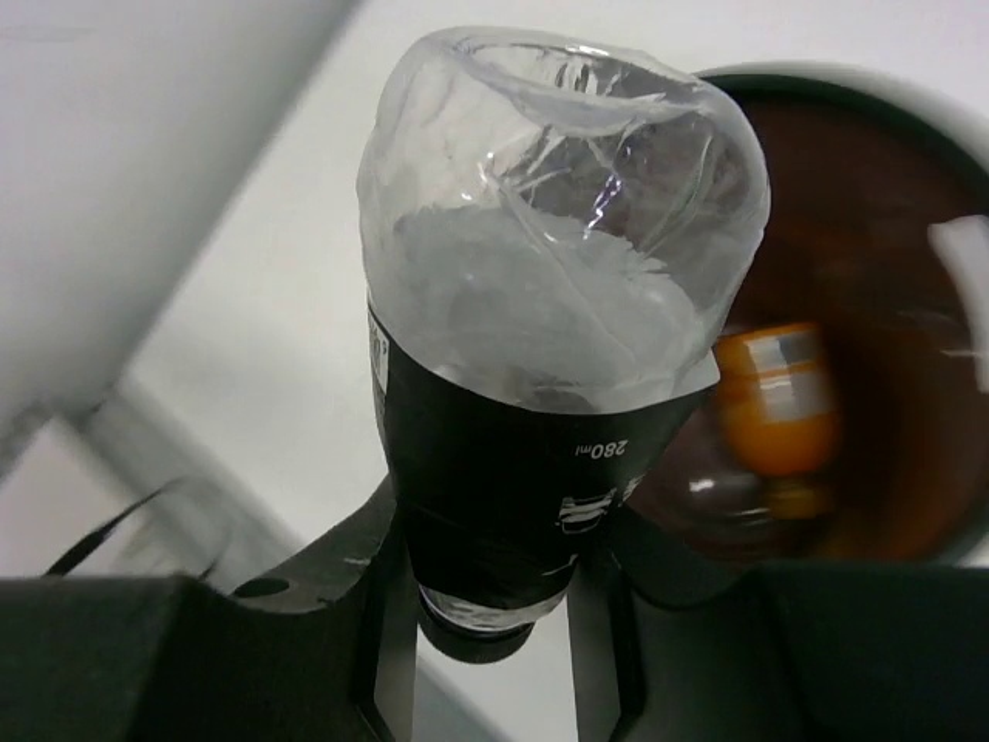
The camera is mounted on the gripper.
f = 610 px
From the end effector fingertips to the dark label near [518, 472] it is 6 centimeters.
